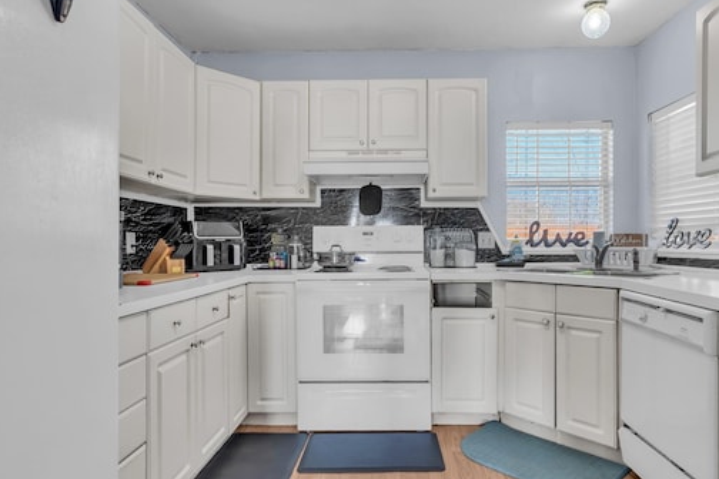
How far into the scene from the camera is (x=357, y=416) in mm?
2460

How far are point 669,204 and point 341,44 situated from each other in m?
2.49

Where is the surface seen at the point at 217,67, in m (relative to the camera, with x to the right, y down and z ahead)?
(-1.05, -1.28, 3.23)

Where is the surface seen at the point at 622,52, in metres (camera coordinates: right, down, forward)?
(1.93, -1.37, 2.99)

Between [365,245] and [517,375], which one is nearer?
[517,375]

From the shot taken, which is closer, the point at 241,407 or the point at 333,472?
the point at 333,472

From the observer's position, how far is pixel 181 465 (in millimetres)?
1745

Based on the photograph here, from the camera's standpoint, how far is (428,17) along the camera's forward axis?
8.65 ft

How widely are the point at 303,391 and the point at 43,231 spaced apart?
1908 mm

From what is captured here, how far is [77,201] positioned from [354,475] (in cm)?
174

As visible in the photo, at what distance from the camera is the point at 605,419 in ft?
6.58

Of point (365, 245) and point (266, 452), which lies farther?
point (365, 245)

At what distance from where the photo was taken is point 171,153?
230 centimetres

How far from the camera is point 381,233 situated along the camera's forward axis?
3.06m

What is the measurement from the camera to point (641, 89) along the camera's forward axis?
2.92 metres

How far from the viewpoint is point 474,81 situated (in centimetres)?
278

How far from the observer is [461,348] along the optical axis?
2483 millimetres

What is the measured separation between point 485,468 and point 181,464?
1375 mm

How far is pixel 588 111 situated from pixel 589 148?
270 mm

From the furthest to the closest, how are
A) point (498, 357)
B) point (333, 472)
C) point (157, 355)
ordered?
point (498, 357), point (333, 472), point (157, 355)

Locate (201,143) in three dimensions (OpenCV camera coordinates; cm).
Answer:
(-95, -58, 262)

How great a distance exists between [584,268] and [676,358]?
41.0 inches

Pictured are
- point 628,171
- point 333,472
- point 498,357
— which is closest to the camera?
point 333,472
